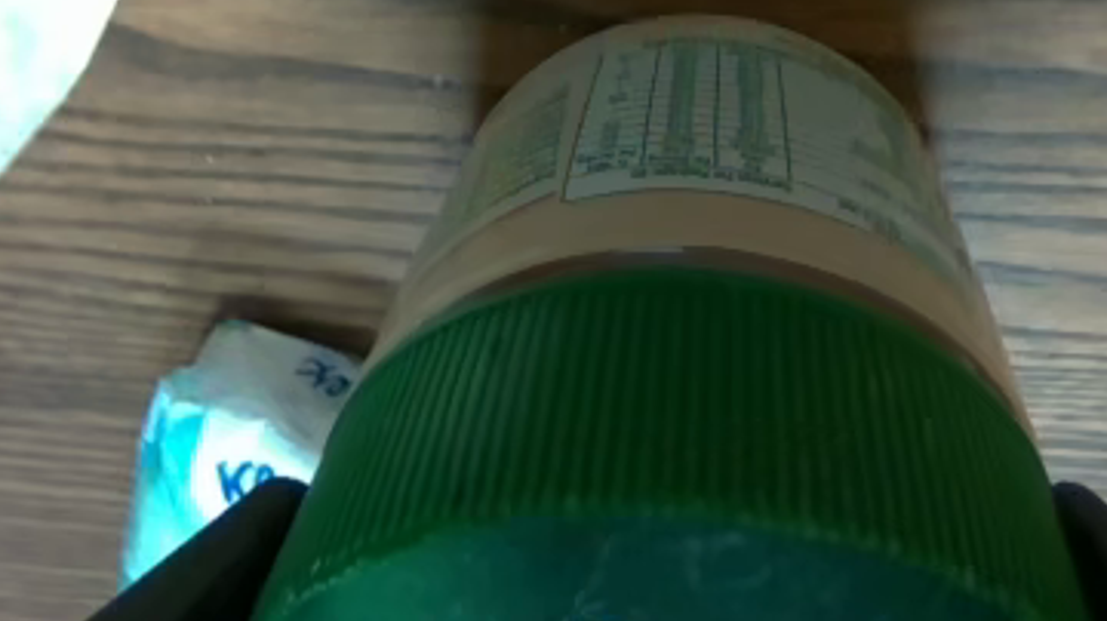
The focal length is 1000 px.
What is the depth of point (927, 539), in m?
0.062
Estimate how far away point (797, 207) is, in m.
0.086
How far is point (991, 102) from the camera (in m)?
0.133
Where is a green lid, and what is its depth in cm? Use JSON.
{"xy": [674, 521], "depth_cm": 5.9}
